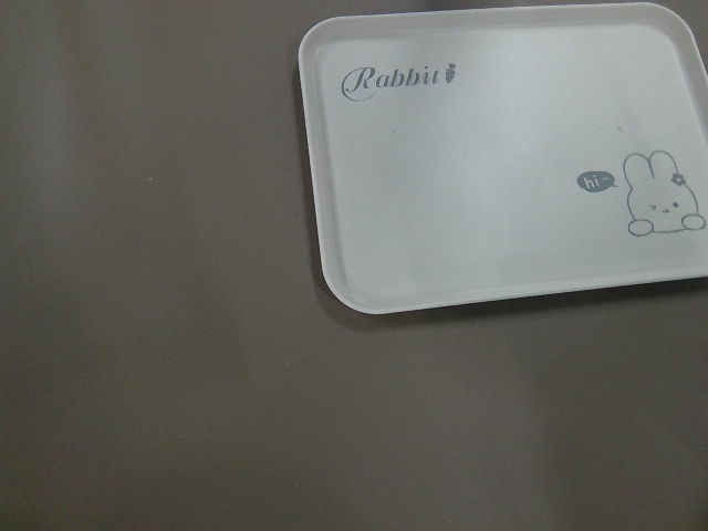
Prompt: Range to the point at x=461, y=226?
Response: 13.9 in.

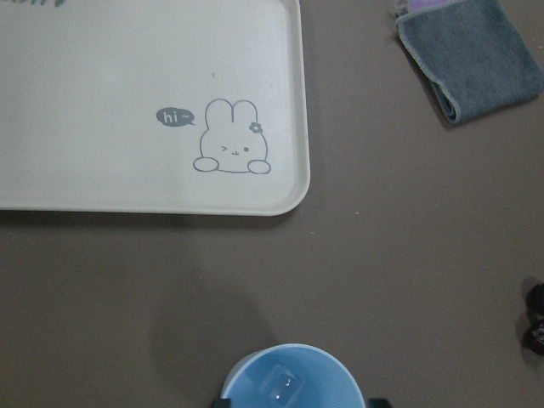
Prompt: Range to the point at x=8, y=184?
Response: 10.6 in.

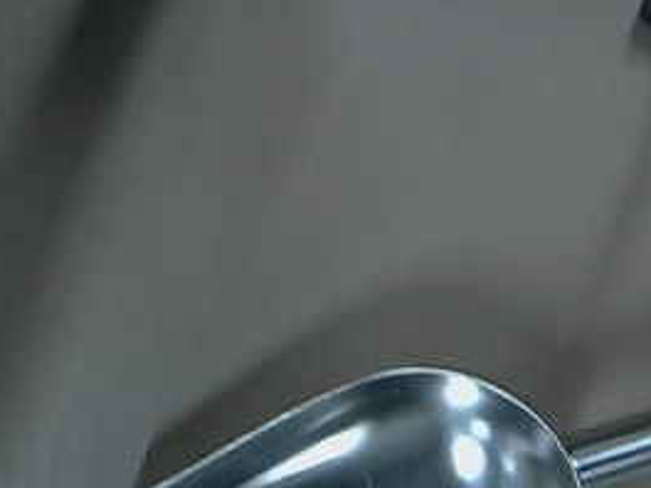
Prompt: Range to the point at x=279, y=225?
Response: 15.2 in.

